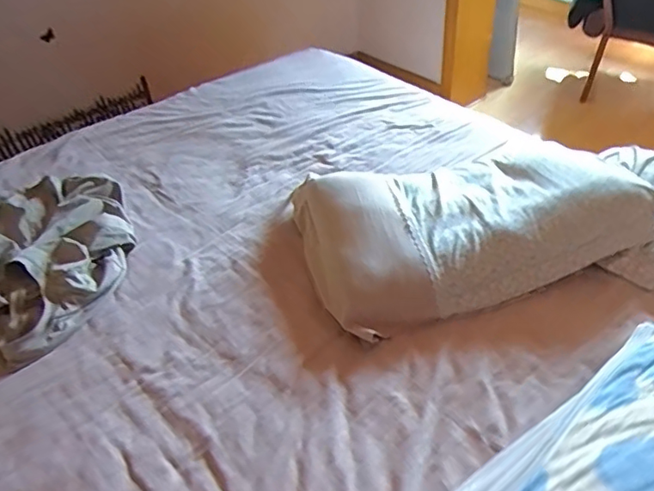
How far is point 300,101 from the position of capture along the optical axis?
168.9cm

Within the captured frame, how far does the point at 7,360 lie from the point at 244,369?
1.324 feet

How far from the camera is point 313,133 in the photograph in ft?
5.05

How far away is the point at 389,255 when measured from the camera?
1.05m

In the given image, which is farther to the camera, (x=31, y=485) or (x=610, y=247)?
(x=610, y=247)

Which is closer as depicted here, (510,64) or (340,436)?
(340,436)

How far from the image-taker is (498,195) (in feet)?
3.80

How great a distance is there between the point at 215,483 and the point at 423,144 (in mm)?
1008

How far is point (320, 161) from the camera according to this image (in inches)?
57.52

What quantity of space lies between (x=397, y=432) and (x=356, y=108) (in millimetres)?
1043

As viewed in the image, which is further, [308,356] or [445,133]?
[445,133]

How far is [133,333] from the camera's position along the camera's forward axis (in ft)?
3.55

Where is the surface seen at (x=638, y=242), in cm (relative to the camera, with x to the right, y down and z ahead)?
(63.4, -0.6, 106.4)

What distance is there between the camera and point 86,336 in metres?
1.08

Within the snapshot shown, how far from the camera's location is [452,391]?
921 millimetres

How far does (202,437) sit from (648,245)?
91.7 cm

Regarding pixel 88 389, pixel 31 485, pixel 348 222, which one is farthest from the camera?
pixel 348 222

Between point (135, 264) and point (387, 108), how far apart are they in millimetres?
850

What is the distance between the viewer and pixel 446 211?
3.759 feet

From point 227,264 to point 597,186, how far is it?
779 mm

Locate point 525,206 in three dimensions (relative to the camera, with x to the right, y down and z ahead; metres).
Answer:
(0.409, -0.080, 1.107)

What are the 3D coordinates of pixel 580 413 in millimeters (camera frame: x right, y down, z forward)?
(348, 230, 723)

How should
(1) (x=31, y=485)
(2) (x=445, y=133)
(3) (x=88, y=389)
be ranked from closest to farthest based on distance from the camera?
(1) (x=31, y=485)
(3) (x=88, y=389)
(2) (x=445, y=133)
